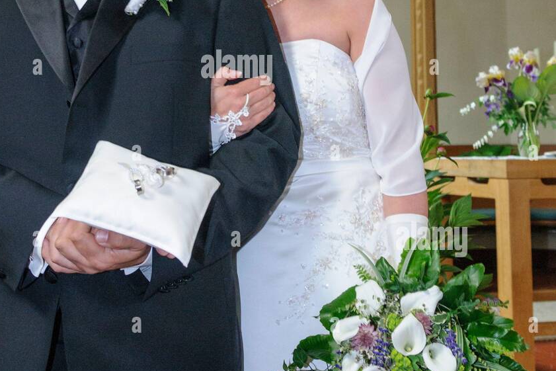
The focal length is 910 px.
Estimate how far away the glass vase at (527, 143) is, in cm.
539.8
